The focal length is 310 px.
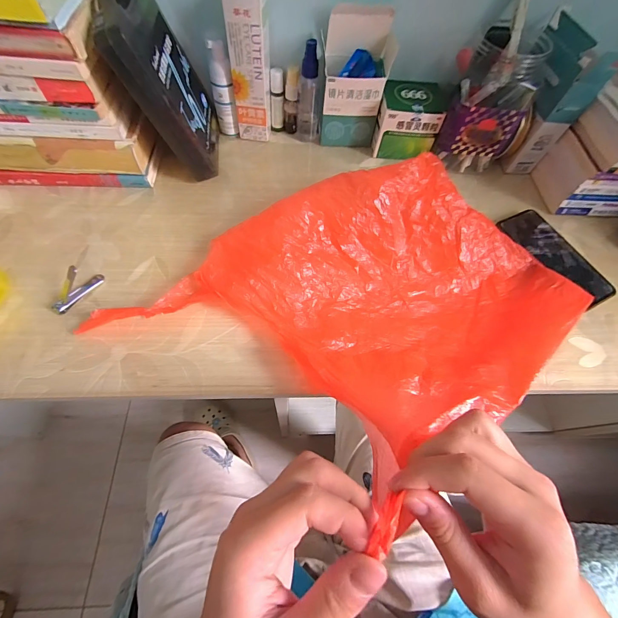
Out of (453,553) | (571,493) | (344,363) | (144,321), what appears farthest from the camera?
(571,493)

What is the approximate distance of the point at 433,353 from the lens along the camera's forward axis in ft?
1.094

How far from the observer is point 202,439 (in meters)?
0.479

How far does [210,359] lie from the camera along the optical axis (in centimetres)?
33.0

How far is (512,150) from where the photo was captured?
1.512 ft

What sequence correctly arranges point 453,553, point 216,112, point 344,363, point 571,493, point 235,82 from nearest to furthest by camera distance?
point 453,553 → point 344,363 → point 235,82 → point 216,112 → point 571,493

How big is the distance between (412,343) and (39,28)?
1.477 ft

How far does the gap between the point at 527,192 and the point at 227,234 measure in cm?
46.4

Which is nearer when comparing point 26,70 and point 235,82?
point 26,70

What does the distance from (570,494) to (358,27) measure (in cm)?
129.4

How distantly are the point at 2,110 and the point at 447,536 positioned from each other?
55.6 cm

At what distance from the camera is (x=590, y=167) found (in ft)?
1.320

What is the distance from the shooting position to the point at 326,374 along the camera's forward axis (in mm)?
282

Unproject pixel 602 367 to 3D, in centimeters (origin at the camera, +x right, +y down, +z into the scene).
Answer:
(33.3, 6.6, 35.2)

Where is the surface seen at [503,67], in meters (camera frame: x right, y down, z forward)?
(0.253, -0.314, 0.404)

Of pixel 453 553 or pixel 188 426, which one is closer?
pixel 453 553

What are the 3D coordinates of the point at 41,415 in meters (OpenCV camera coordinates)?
(-0.784, 0.311, 0.908)

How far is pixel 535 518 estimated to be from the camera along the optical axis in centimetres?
15.0

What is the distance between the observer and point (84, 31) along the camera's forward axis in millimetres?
296

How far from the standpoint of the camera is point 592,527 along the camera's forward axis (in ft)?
1.937

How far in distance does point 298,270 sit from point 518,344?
244mm

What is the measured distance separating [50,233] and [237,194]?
0.238m

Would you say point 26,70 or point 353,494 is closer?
point 353,494
